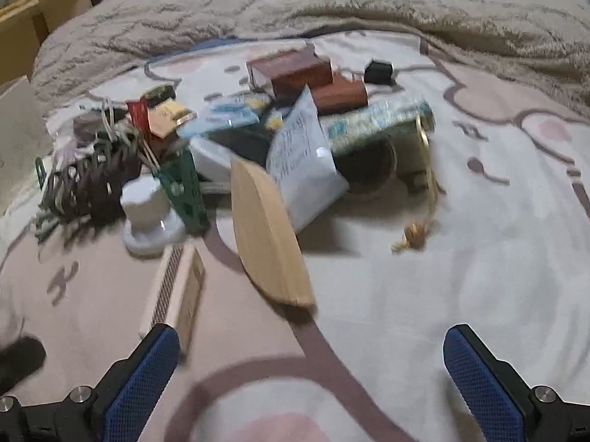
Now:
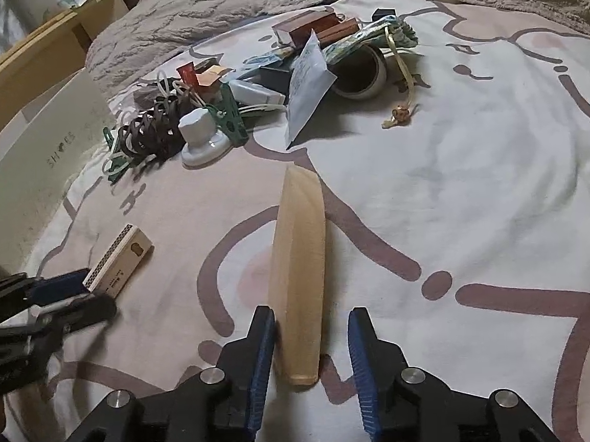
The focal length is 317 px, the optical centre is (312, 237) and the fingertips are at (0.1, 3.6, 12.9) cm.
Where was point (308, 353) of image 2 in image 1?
out of view
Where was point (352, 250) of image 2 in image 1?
[359, 436]
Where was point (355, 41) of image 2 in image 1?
[374, 128]
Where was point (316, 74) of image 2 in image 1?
[319, 168]
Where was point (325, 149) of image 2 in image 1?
[317, 275]
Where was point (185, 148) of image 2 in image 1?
[127, 228]
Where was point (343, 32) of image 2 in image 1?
[345, 99]
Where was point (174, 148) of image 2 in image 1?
[113, 212]
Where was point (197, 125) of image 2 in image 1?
[144, 206]
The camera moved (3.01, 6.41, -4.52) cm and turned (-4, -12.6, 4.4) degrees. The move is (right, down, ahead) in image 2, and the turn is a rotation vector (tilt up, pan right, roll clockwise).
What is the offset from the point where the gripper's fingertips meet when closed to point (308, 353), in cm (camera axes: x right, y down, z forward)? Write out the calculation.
Same point in image 1: out of view, so can't triangulate
Estimated depth ≈ 11.2 cm
Right of the camera ≈ -0.2 cm
Down from the camera ≈ 4.3 cm
Offset = (right, down, depth) - fingertips = (-0.2, 4.3, 11.2) - (0.1, 3.6, 12.9) = (-0.3, 0.7, -1.7) cm
If I closed now, would that point be between the fingertips? yes
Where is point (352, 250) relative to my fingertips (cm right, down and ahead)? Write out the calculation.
Same point in image 1: (359, 436)
Lens distortion: too large to triangulate
Estimated depth ≈ 14.9 cm
Right of the camera = (x - centre x) · depth / focal length = (352 - 312) · 14.9 / 317 = 1.9 cm
Down from the camera = (y - centre y) · depth / focal length = (250 - 237) · 14.9 / 317 = 0.6 cm
Offset = (right, down, depth) - fingertips = (1.9, 0.6, 14.9) - (0.1, 3.6, 12.9) = (1.8, -3.0, 2.0) cm
If I closed now, would that point be between the fingertips? no
